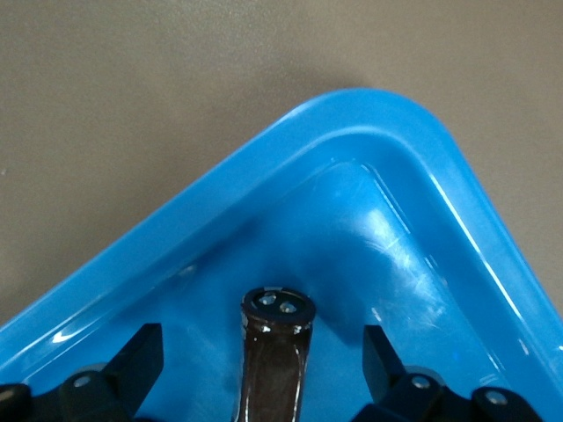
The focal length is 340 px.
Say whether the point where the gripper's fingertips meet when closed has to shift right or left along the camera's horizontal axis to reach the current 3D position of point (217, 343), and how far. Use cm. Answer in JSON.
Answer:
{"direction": "left", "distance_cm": 2.0}

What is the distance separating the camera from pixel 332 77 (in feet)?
0.430

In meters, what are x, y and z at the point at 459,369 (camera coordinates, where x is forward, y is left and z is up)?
(0.153, -0.080, -0.070)

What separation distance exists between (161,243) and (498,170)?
132mm

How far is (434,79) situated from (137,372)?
157 mm

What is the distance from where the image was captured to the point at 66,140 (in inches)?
5.52

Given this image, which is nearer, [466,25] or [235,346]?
[466,25]

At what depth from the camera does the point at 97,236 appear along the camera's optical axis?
14.9 centimetres

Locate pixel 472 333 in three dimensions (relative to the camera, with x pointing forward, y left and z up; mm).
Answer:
(149, -83, -53)

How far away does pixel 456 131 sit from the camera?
0.438ft

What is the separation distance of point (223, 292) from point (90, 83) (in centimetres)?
10.1

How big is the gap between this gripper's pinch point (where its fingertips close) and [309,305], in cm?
4.4

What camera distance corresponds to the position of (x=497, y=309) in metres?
0.124

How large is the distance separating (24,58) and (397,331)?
0.191 m

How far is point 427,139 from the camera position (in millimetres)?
104

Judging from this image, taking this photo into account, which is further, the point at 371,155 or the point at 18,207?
the point at 18,207

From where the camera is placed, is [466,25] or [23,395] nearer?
[23,395]

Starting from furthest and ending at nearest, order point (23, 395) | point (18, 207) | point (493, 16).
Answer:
point (18, 207), point (493, 16), point (23, 395)

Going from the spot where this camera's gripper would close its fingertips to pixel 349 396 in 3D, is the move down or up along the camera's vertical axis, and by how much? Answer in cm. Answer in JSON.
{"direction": "down", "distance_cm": 2.3}

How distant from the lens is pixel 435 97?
0.131 m

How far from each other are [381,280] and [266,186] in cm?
6.8

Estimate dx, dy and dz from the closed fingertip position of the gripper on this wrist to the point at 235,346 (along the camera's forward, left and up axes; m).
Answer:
(-0.010, 0.012, 0.002)

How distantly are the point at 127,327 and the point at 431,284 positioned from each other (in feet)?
0.445

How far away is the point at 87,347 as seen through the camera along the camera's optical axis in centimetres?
15.5

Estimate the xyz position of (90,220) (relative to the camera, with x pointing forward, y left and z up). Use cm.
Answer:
(14.7, 8.4, -0.2)

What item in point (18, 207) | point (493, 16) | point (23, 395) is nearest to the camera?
point (23, 395)

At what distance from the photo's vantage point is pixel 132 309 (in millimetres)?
151
